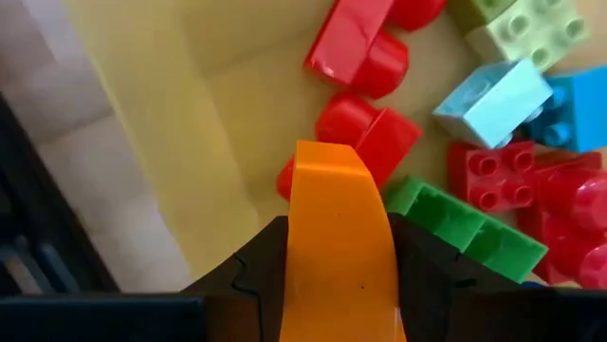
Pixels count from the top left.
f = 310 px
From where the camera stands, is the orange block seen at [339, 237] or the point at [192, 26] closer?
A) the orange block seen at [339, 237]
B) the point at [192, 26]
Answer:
A
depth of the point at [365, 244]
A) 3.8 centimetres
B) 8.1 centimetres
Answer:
B
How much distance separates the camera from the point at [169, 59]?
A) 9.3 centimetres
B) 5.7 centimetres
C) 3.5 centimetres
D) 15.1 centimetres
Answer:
D
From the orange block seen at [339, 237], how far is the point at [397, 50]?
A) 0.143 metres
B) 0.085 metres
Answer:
B
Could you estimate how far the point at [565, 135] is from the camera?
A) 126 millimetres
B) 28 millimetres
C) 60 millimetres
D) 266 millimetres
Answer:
A
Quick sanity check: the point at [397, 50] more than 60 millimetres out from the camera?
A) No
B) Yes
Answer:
B
